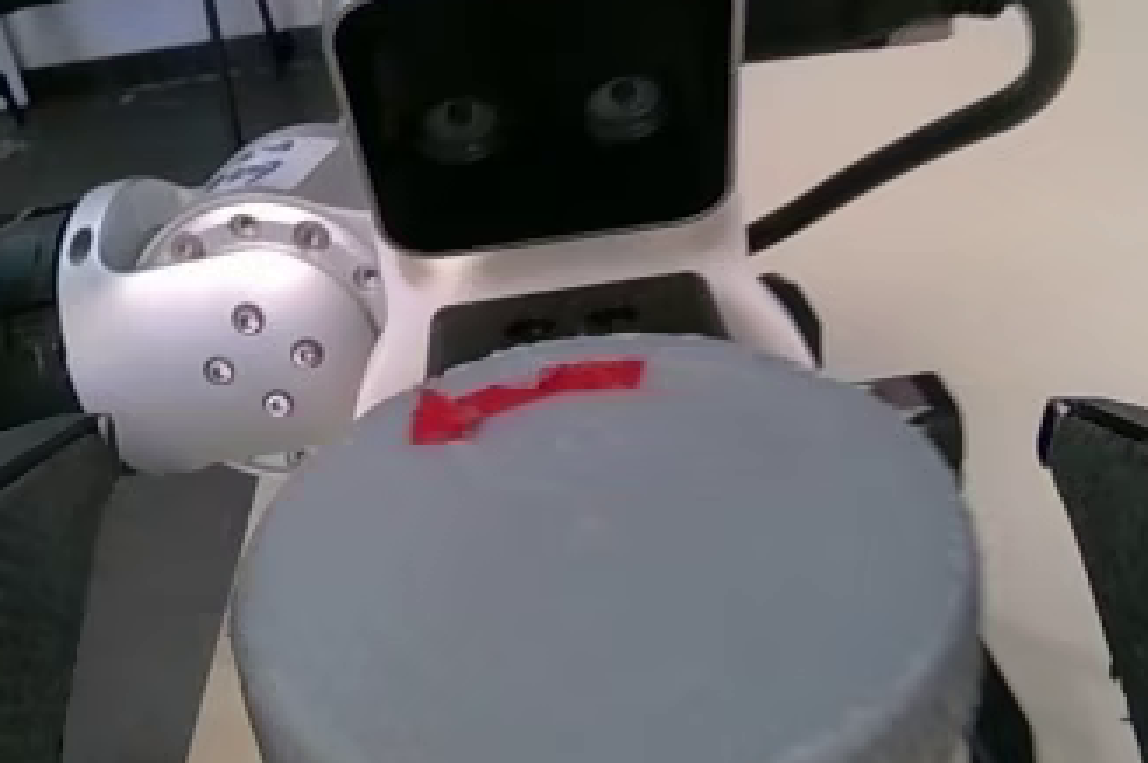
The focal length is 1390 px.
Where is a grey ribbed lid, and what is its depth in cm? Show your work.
Pixel: (614, 663)
Opposite edges: (246, 678), (973, 590)
Span in pixels = √((973 − 246)² + (678 − 590)²) = 732 px
Real span ≈ 4.4 cm
Distance from the camera = focal length × real span / span in pixels = 1390 × 4.4 / 732 = 8.4 cm
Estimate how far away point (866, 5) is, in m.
0.15
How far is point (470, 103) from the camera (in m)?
0.15
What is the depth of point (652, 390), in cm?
10.2
